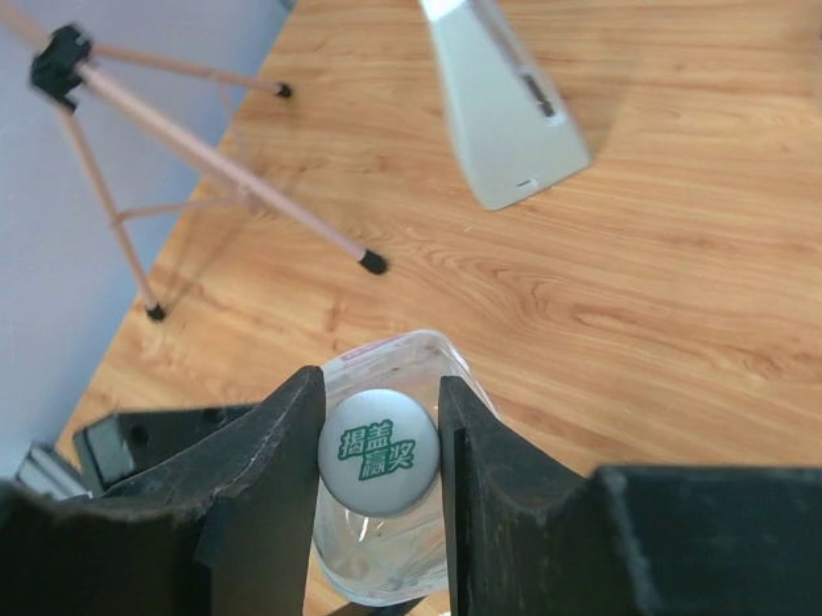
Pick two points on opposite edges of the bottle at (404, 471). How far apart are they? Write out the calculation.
Physical span ≈ 8.6 cm
Edges: (396, 602), (414, 332)
Apparent span = √((414 − 396)² + (602 − 332)²) = 271 px
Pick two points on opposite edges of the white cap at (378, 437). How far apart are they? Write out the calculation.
Physical span ≈ 2.8 cm
Edges: (378, 389), (378, 516)
Apparent span = 516 − 389 = 127 px
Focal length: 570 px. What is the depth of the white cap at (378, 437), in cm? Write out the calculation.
Distance = focal length × physical span / apparent span = 570 × 2.8 / 127 = 12.6 cm
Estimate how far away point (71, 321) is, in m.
0.714
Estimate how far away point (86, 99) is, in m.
0.664
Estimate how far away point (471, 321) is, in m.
0.507
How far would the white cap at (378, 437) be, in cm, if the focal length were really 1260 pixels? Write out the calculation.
Distance = focal length × physical span / apparent span = 1260 × 2.8 / 127 = 27.8 cm
